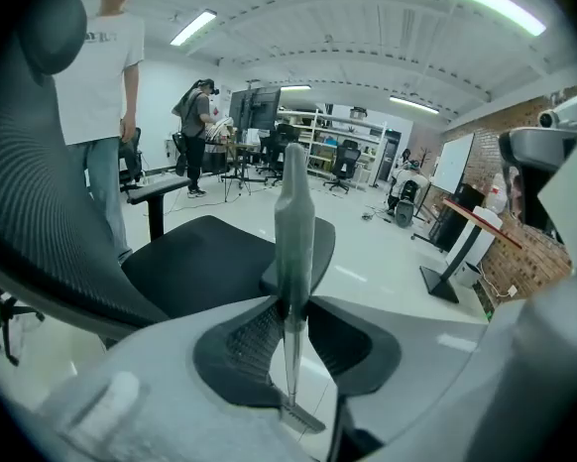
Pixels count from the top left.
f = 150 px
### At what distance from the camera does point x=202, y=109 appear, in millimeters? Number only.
1198

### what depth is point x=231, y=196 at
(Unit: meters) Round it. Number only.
2.00

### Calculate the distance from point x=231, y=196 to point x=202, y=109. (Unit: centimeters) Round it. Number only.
116

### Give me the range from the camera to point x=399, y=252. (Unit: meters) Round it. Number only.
1.46

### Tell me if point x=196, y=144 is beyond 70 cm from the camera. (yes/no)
Yes

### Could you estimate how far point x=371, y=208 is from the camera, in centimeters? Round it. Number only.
258

